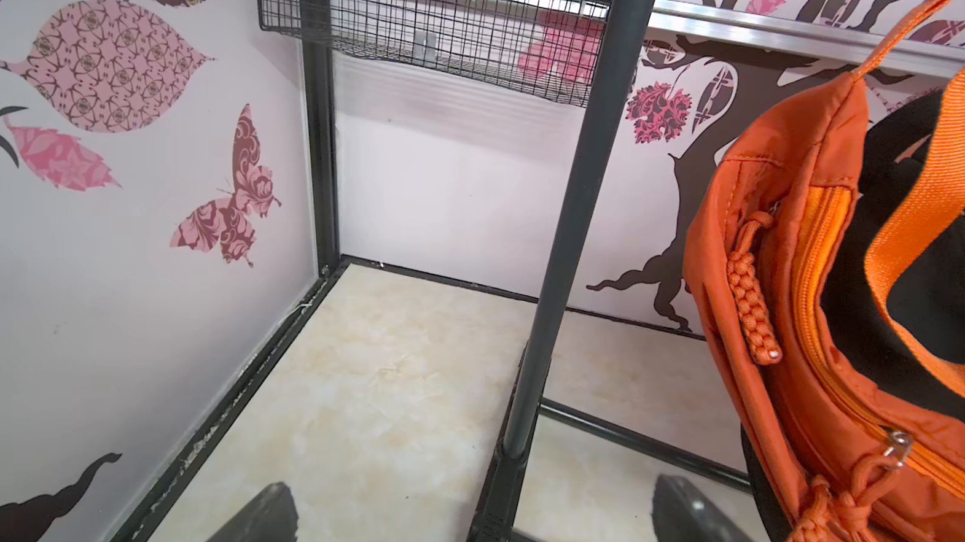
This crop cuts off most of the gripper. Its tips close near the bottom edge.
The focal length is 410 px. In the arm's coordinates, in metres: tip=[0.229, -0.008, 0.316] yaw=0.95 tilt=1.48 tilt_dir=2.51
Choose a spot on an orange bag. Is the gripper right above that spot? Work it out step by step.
Orange bag: pixel (921, 515)
Spot straight below the gripper: below the picture
Offset right in the picture: about 0.234 m
Offset up in the picture: about 0.059 m
Picture right, in the arm's axes = (cos(yaw), sin(yaw)) = (cos(0.95), sin(0.95)) = (0.582, 0.813)
Picture up, in the arm's axes = (-sin(yaw), cos(yaw)) = (-0.813, 0.582)
Move = offset right * picture right + offset up * picture up = 0.234 * (0.582, 0.813) + 0.059 * (-0.813, 0.582) = (0.088, 0.225) m
Target = tip + move = (0.229, -0.008) + (0.088, 0.225) = (0.317, 0.217) m
Distance to move = sqrt(0.088^2 + 0.225^2) = 0.242 m
Lined up (within 0.02 m)? 0.242 >= 0.02, so no
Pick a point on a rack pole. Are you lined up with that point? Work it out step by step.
Rack pole: pixel (634, 7)
Spot straight below the gripper: below the picture
Offset right in the picture: about 0.073 m
Offset up in the picture: about 0.195 m
Picture right, in the arm's axes = (cos(yaw), sin(yaw)) = (cos(0.95), sin(0.95)) = (0.582, 0.813)
Picture up, in the arm's axes = (-sin(yaw), cos(yaw)) = (-0.813, 0.582)
Move = offset right * picture right + offset up * picture up = 0.073 * (0.582, 0.813) + 0.195 * (-0.813, 0.582) = (-0.116, 0.173) m
Target = tip + move = (0.229, -0.008) + (-0.116, 0.173) = (0.113, 0.165) m
Distance to move = sqrt((-0.116)^2 + 0.173^2) = 0.208 m
Lined up (within 0.02 m)? 0.208 >= 0.02, so no
